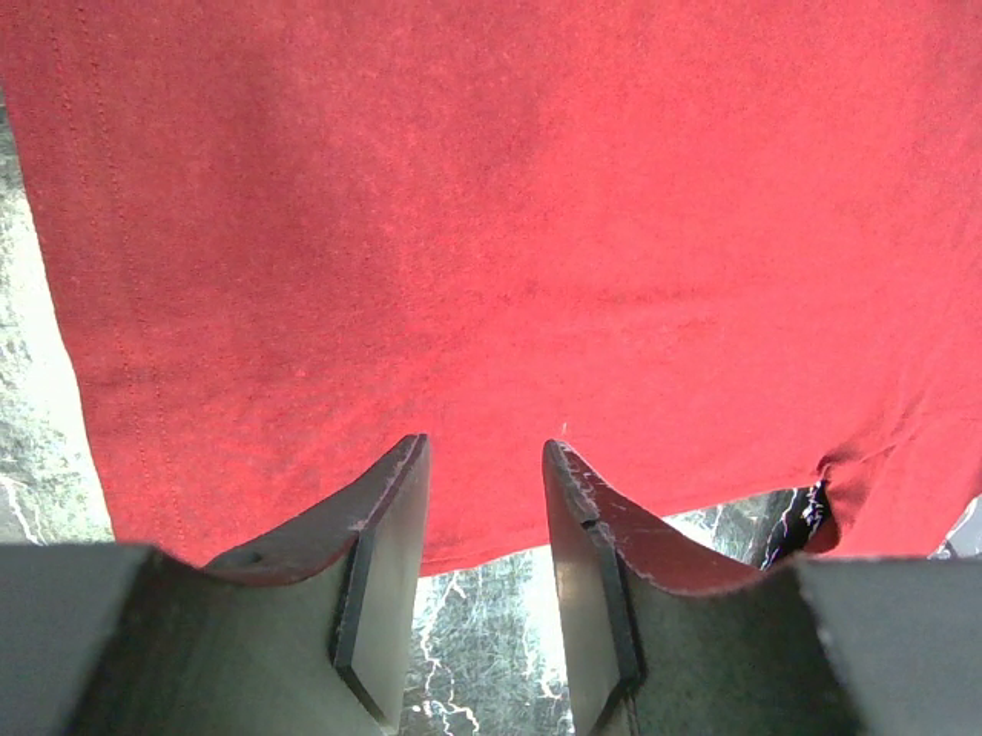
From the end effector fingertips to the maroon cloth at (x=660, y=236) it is 6 in.
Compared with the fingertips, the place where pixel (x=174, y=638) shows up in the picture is lower.
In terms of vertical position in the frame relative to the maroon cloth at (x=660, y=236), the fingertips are further down.
